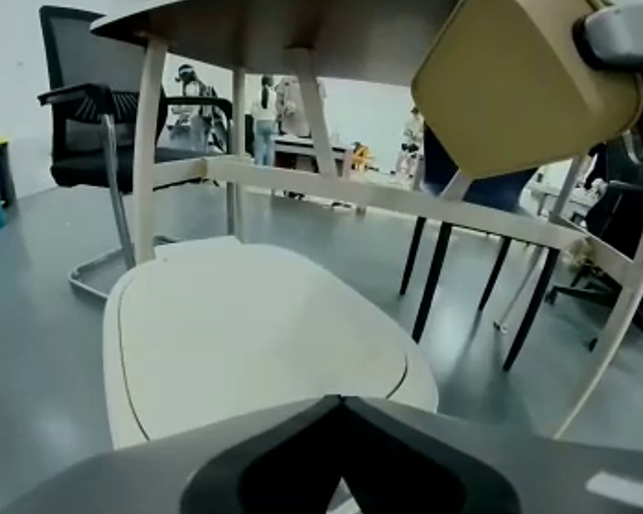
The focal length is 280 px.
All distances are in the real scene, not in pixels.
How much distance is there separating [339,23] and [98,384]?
90.7 centimetres

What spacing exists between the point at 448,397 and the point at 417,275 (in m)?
0.673

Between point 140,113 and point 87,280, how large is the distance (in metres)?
0.731

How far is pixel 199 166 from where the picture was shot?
700 mm

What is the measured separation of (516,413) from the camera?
60.2 cm

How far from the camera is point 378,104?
598.4 centimetres

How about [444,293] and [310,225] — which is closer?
[444,293]

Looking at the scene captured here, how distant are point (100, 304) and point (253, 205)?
1.320 metres

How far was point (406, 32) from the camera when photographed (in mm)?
360

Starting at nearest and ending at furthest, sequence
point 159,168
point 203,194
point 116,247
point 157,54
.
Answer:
point 157,54 → point 159,168 → point 116,247 → point 203,194

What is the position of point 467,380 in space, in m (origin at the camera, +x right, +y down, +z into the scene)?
(0.427, 0.366, 0.718)

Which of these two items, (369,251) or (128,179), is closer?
(128,179)

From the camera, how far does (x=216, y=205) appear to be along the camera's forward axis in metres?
1.854

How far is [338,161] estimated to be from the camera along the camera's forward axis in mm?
2120

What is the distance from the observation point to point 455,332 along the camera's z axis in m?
0.920

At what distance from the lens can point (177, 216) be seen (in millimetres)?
1604

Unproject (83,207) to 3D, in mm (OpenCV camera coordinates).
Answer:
(-1638, -350, 1612)

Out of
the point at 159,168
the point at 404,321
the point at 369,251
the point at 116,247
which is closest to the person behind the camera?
the point at 159,168

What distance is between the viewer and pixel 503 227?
0.562 metres

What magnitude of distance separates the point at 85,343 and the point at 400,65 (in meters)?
1.098

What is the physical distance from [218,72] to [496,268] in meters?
4.923

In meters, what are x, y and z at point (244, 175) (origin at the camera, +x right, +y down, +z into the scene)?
(-0.198, -0.207, 0.691)
